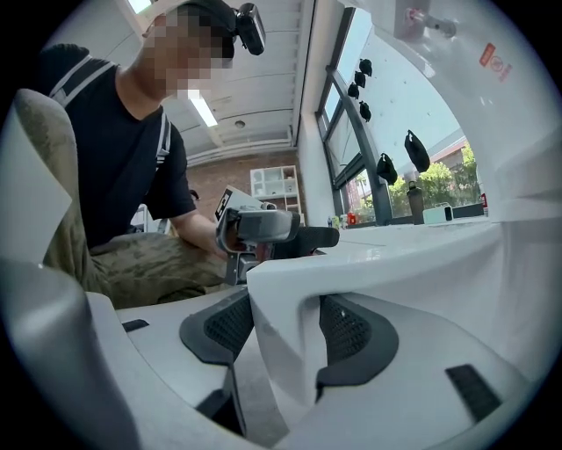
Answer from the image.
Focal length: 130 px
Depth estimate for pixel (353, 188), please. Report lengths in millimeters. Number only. 1509
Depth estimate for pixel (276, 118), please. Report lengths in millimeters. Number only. 2435
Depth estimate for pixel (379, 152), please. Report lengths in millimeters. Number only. 926
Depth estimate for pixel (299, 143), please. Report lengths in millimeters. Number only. 2834
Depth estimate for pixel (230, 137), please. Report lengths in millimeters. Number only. 2776
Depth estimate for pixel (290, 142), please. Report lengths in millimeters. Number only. 2800
